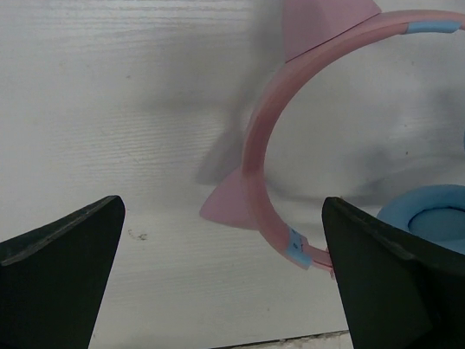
**Question:** Which way sideways should the pink ear @ (324, 4) move so that it sits halfway across the photo horizontally?
**Answer:** Left

**Question:** Which way do you shift the gripper sideways to narrow the gap between it and the pink headband @ (330, 20)?
**Answer:** Right

**Question:** Does the gripper undershoot the pink headband @ (330, 20) with its fingertips when it advances 100 mm in its pointing direction?
**Answer:** No

